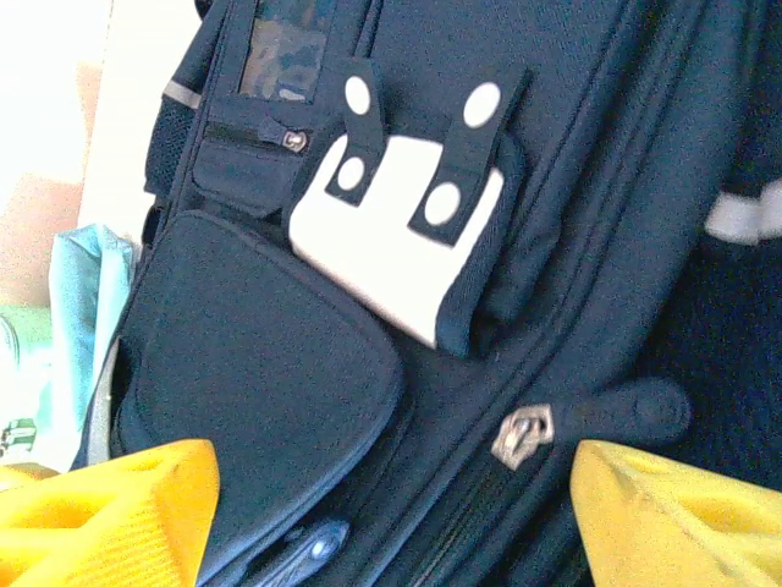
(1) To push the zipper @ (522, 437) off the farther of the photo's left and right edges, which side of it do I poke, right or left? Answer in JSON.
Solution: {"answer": "right"}
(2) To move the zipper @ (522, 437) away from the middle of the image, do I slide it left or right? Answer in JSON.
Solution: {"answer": "right"}
